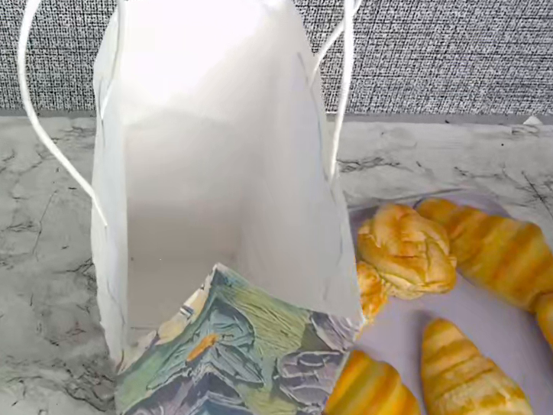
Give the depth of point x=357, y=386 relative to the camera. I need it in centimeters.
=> 42.2 centimeters
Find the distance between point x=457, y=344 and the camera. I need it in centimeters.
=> 47.1 centimeters
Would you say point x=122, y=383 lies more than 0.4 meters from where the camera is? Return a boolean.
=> False
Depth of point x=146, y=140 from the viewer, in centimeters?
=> 38.0 centimeters
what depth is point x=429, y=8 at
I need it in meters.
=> 0.629 meters
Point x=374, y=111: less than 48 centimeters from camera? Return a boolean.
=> False
